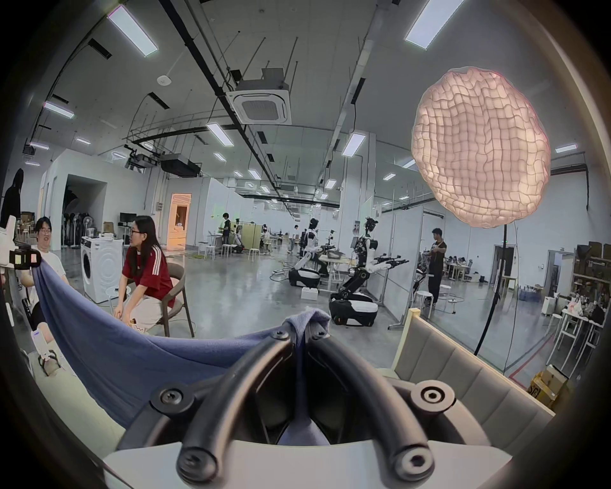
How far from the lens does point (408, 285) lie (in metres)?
2.26

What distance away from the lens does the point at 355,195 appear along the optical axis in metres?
5.60

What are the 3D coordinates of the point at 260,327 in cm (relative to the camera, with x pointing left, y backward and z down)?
(57.4, -207.5, 103.3)

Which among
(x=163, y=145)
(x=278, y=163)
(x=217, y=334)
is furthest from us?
(x=278, y=163)

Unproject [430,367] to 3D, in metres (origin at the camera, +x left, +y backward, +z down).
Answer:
(-0.538, -0.539, 0.529)

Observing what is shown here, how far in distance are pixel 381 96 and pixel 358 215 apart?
141.83 inches

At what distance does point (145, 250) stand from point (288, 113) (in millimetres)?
2937

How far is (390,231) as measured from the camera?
314.9cm

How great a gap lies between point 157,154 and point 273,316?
707.0 centimetres

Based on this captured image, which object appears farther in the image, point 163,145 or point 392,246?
point 163,145

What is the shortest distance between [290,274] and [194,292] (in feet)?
6.73

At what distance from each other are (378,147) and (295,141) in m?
3.06

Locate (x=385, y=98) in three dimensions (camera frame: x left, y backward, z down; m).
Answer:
(-1.983, -3.245, -3.649)

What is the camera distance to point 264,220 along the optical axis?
7067 millimetres

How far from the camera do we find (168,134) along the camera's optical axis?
349.7 centimetres

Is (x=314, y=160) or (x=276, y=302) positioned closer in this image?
(x=276, y=302)

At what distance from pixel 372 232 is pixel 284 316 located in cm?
174.0

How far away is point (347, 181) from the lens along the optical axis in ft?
18.45

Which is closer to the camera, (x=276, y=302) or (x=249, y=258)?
(x=276, y=302)

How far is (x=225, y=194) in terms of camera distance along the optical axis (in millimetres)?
6798

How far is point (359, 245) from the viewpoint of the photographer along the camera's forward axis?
241.0 cm

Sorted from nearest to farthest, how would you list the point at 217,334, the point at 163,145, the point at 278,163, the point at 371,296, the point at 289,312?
the point at 217,334
the point at 289,312
the point at 371,296
the point at 163,145
the point at 278,163

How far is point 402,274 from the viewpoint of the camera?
2497mm
